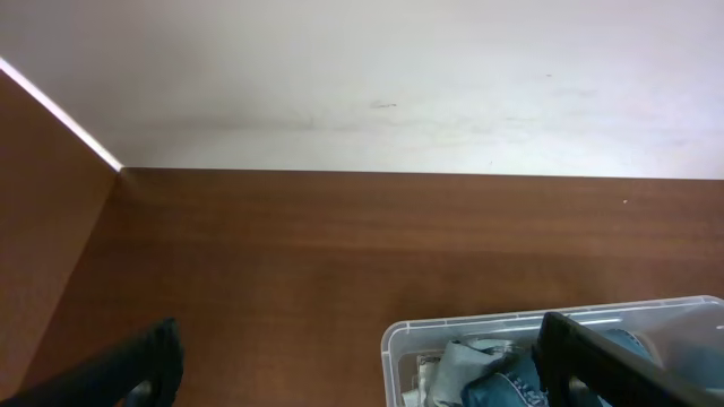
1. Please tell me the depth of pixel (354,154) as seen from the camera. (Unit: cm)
I'd say 64.2 cm.
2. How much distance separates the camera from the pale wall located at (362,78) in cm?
It's roughly 48.9 cm from the lens.
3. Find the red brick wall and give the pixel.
The camera can't see the red brick wall from here.
